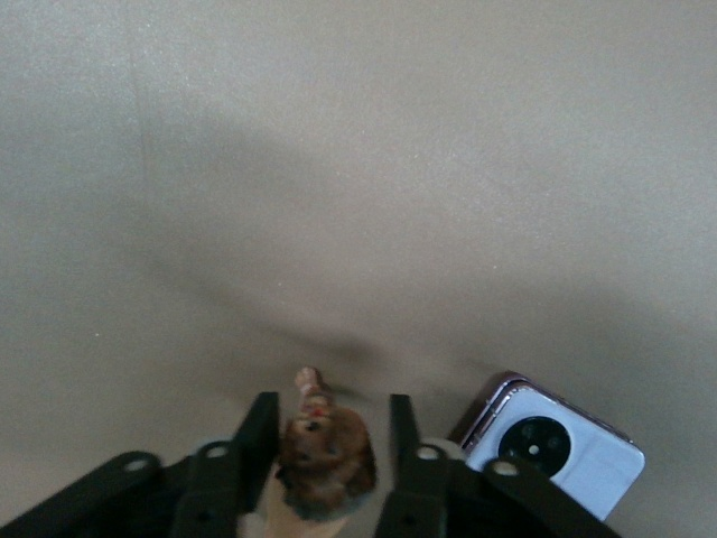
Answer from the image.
[request] At what distance from the camera does the lion statue at (325, 454) appear (cm)? Digits only.
[reply] 13.9
[request] Is it more than 13 cm from the camera to the spot at pixel (587, 489)? Reply YES or NO.
[reply] YES
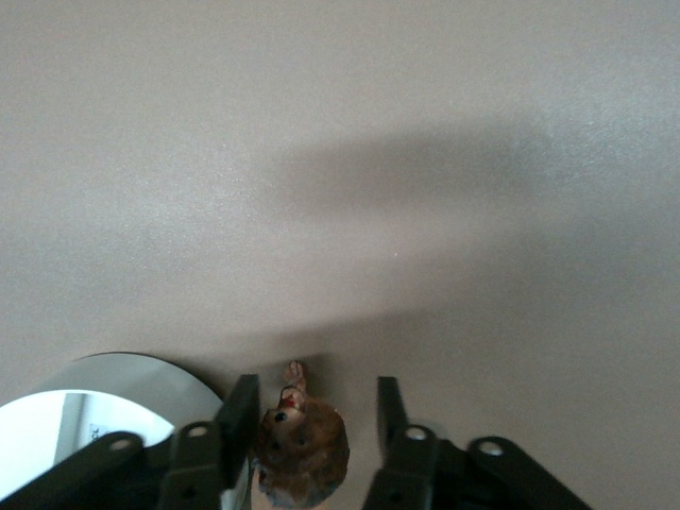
[request] At what distance from the camera does the lion at (304, 453) appear (cm)? Digits only.
[reply] 13.6
[request] Is it more than 30 cm from the camera to the spot at pixel (315, 385)? Reply YES or NO.
[reply] NO
